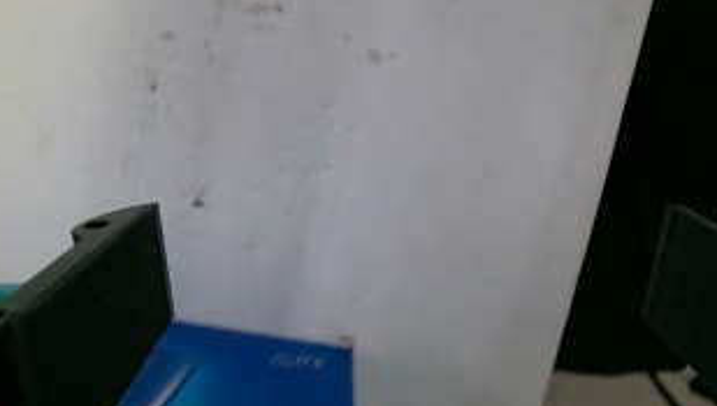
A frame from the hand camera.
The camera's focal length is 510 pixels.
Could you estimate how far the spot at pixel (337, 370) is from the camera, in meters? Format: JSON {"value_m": 0.307}
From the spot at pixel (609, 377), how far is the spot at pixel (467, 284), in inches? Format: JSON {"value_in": 7.8}
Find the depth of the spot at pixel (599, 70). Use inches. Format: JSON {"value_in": 12.4}
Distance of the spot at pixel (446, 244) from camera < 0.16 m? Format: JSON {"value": false}
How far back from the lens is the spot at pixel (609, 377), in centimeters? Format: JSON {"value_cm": 43.2}
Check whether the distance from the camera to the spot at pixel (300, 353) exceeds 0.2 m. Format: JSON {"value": true}
